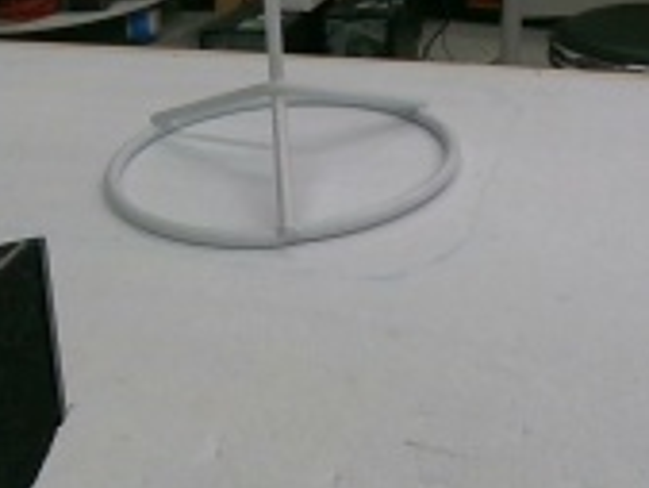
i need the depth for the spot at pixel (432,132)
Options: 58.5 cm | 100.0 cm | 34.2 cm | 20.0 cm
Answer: 34.2 cm
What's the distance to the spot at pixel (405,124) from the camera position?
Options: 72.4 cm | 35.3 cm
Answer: 35.3 cm
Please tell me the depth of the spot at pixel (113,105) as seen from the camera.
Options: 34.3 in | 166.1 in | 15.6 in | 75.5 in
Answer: 15.6 in
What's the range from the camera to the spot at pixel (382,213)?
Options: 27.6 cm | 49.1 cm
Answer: 27.6 cm
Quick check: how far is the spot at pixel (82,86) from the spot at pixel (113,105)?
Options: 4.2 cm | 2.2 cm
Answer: 4.2 cm
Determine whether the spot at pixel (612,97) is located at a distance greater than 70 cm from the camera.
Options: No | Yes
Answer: No
